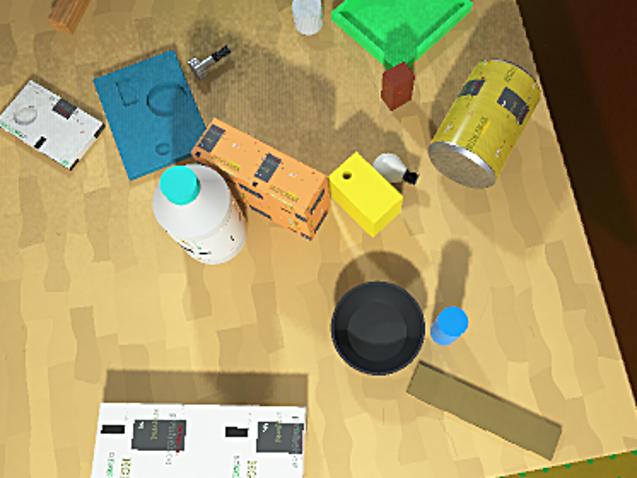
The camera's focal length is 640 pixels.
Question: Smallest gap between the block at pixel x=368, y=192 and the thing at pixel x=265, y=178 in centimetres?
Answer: Approx. 1.0 centimetres

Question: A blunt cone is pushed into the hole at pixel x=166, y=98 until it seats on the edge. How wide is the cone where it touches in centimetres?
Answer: Approx. 4.2 centimetres

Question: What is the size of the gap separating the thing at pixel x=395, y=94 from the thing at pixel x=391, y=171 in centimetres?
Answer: Approx. 5.6 centimetres

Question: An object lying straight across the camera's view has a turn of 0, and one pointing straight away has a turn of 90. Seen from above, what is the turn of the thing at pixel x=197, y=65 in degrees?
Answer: Approx. 36°

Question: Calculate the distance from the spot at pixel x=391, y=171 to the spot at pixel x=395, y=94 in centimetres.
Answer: Approx. 8.2 centimetres

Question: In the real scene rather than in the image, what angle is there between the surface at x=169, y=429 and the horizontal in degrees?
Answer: Approx. 0°

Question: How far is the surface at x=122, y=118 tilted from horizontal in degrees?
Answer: Approx. 0°

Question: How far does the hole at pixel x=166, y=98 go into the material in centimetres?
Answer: Approx. 0.7 centimetres

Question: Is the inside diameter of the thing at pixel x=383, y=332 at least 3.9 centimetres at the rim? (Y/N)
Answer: Y

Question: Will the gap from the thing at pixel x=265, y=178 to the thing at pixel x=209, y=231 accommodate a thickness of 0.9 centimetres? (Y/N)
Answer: N

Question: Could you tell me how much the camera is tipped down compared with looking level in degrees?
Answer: Approx. 73°

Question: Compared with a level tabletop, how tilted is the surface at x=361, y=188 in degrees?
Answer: Approx. 0°

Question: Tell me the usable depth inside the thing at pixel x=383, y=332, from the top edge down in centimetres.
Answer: Approx. 2.6 centimetres

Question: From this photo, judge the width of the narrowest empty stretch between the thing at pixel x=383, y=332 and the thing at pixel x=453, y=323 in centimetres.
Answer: Approx. 0.8 centimetres

